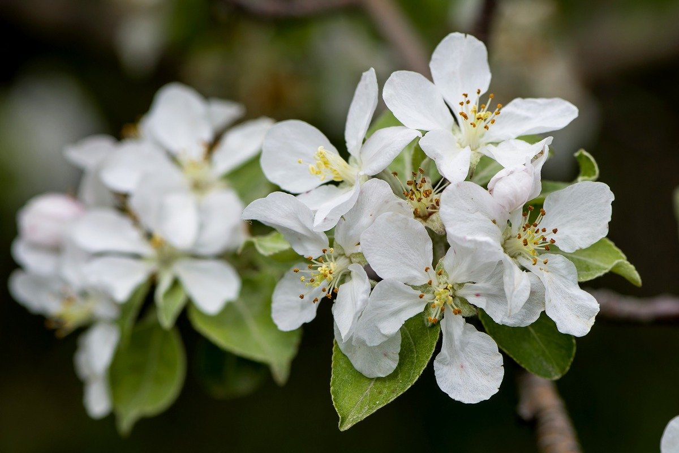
<question>Please estimate how far the flower cluster at (430, 221) lies from the white petal at (531, 118). I need it in cm. A rough figure will do.</question>
<answer>Around 3 cm</answer>
<question>Determine whether the small green leaflet at (146, 373) is narrower than 5 cm.</question>
<answer>Yes</answer>
<question>how wide the flower cluster at (430, 221) is? I need it in cm. A rough figure will do.</question>
<answer>Around 8 cm</answer>
<question>Let's figure out how wide the white blossom flower at (330, 269) is. I need it in cm. A rough figure will do.</question>
<answer>Around 4 cm</answer>
<question>Give the true size of the white petal at (531, 118) along its longest axis. I need it in cm. A rough figure will do.</question>
<answer>Around 2 cm</answer>
